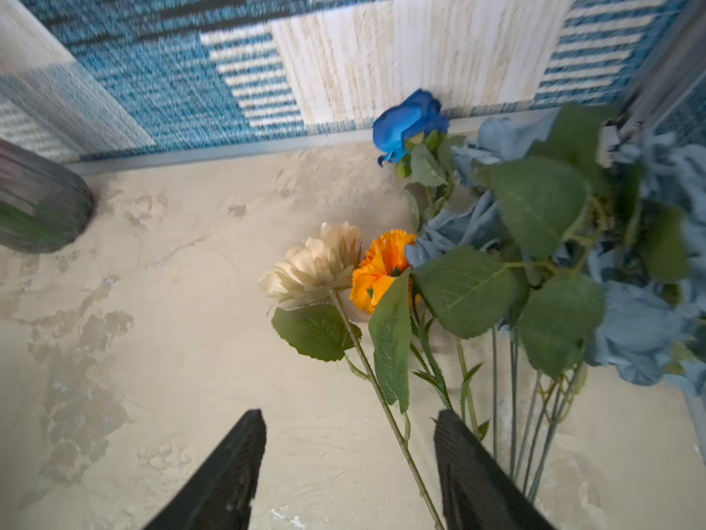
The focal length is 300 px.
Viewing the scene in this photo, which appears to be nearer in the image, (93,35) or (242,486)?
(242,486)

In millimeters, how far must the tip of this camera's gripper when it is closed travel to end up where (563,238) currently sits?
114

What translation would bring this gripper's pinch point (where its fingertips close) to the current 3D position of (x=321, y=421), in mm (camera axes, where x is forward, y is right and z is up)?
(151, -24, -71)

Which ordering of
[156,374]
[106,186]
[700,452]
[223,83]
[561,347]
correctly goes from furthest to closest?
1. [106,186]
2. [223,83]
3. [156,374]
4. [700,452]
5. [561,347]

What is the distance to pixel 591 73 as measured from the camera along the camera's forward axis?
0.292 m

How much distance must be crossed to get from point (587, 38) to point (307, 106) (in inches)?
10.72

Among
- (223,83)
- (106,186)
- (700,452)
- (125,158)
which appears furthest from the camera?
(125,158)

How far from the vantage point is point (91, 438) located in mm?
274

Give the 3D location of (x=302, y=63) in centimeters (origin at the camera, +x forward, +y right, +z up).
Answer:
(29.7, -5.1, 18.9)

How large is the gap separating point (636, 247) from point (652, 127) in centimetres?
24.3

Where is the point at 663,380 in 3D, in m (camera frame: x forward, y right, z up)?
(0.218, 0.224, -0.078)

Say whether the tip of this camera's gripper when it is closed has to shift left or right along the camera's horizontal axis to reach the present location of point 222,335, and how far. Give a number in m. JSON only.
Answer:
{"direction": "left", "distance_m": 0.123}

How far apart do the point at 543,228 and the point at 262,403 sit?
0.794 ft

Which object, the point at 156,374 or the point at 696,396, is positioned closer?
the point at 696,396

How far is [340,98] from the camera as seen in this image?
32.9 cm

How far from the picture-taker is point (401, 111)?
254mm

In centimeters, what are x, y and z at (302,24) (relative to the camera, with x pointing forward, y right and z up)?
(26.5, -4.5, 20.2)

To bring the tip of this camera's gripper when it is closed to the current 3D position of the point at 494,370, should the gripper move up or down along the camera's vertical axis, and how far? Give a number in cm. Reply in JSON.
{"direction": "down", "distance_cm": 2.8}

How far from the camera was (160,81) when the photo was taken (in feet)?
1.045

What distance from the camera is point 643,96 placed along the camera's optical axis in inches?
11.54

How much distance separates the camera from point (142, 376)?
0.935 ft

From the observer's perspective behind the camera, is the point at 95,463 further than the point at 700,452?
Yes

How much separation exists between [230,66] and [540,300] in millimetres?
337

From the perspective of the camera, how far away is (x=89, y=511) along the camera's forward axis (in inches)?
9.98

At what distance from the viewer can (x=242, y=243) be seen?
0.315 metres

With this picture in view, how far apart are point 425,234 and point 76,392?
362mm

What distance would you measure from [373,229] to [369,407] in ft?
0.493
